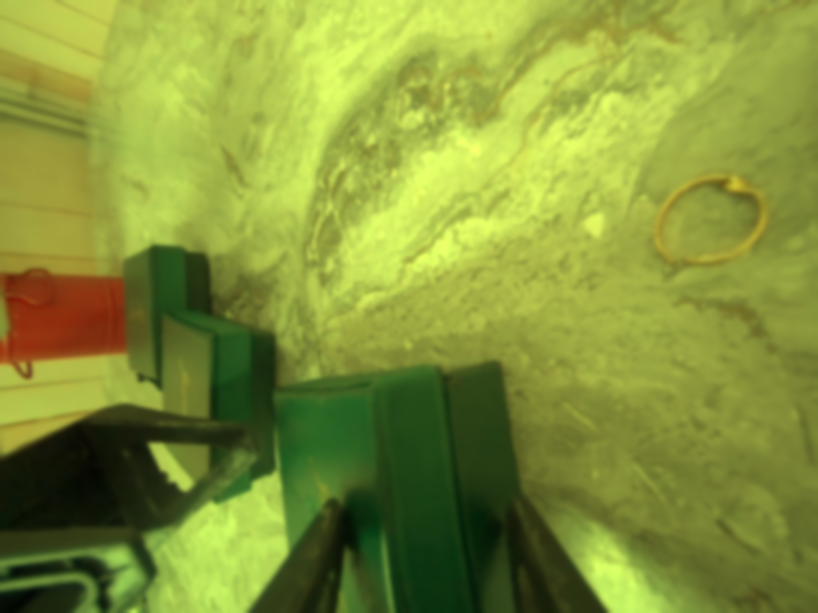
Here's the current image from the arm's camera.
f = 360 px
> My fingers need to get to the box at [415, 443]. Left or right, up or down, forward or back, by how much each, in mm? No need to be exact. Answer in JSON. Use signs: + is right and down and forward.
{"right_mm": -4, "down_mm": -22, "forward_mm": 4}
